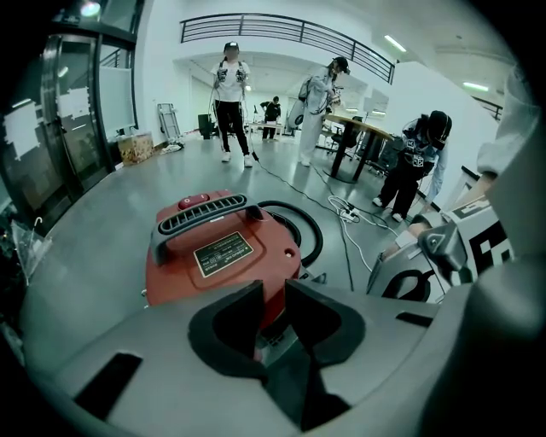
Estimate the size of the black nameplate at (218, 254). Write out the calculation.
Physical size ~ 6.2 cm
Edges: (198, 265), (246, 241)
Apparent size = sqrt((246 - 198)**2 + (265 - 241)**2) = 54 px
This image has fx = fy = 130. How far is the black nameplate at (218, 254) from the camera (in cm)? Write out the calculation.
Depth = focal length * physical size / apparent size = 130 * 6.2 / 54 = 14.9 cm
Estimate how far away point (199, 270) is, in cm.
12.1
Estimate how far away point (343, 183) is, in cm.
157.7
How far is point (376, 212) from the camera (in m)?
1.145
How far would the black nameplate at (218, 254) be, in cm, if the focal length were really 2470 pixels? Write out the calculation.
Depth = focal length * physical size / apparent size = 2470 * 6.2 / 54 = 283.6 cm
